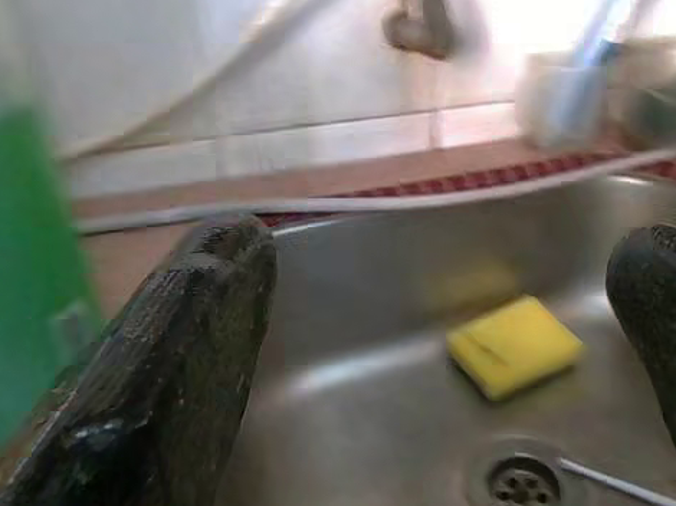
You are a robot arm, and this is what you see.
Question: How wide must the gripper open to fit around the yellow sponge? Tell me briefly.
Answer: 2.7 in

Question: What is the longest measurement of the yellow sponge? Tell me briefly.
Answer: around 3.8 in

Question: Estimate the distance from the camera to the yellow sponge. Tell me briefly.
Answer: 19.0 in or so.

